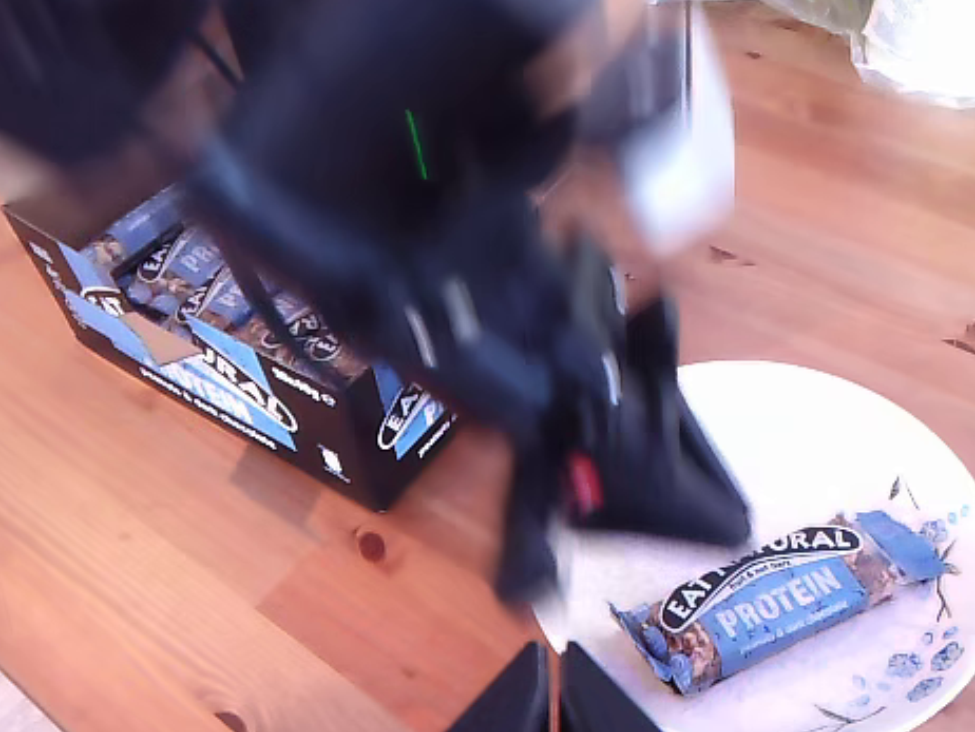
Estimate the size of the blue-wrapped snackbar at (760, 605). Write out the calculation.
Physical size ≈ 13.1 cm
Endpoints: (644, 654), (920, 538)
Apparent size = √((920 - 644)² + (654 - 538)²) = 299 px
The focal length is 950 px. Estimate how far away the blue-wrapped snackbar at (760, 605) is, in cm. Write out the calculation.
Depth = focal length · physical size / apparent size = 950 · 13.1 / 299 = 41.6 cm
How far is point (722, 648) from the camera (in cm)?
37.3
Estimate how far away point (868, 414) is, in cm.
43.6
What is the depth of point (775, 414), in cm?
45.2
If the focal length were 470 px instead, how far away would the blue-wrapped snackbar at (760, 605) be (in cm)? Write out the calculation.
Depth = focal length · physical size / apparent size = 470 · 13.1 / 299 = 20.6 cm
